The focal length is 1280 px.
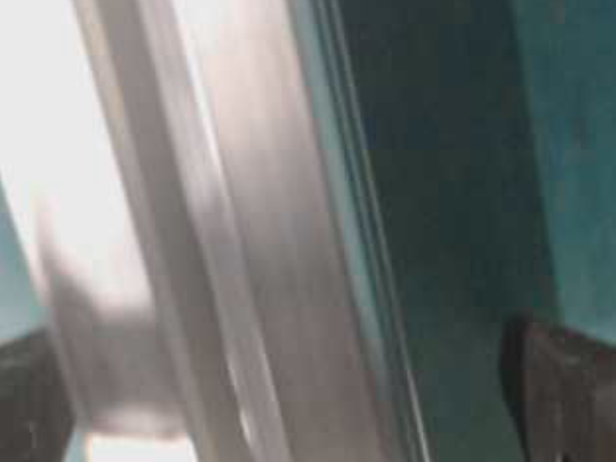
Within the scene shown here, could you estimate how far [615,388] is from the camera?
119mm

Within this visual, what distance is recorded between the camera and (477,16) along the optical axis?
15.9 cm

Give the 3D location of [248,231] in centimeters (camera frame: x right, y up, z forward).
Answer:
(-0.5, 0.0, 11.8)

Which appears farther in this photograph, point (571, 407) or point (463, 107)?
point (463, 107)

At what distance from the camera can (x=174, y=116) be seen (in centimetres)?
11.6

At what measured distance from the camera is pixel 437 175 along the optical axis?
6.45 inches

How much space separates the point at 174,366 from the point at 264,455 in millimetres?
13

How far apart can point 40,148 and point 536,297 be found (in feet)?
0.26

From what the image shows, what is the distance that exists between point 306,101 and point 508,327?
0.160 ft

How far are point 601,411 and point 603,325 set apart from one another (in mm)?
57

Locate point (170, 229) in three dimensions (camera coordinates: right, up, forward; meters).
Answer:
(-0.013, 0.000, 0.118)

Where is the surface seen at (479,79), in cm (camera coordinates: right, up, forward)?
(2.1, 1.9, 16.1)

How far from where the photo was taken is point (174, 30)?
114mm

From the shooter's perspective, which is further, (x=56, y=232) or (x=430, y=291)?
(x=430, y=291)

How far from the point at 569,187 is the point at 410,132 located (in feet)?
0.07

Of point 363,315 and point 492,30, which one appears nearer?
point 363,315

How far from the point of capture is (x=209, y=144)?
116 millimetres

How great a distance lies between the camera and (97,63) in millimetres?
113

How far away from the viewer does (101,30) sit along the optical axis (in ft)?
0.37

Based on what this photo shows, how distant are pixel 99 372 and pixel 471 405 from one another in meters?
0.07

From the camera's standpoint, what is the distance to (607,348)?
134mm
